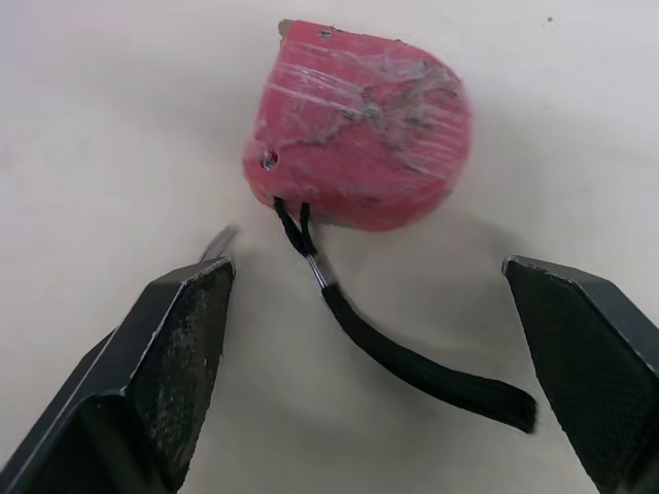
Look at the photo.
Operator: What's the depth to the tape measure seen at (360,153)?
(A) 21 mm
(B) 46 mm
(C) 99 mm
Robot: C
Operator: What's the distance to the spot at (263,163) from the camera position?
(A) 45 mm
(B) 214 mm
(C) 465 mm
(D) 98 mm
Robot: D
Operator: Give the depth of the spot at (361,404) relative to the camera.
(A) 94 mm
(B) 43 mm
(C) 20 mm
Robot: A
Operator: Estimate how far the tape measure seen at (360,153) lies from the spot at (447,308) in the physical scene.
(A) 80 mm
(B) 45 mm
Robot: B
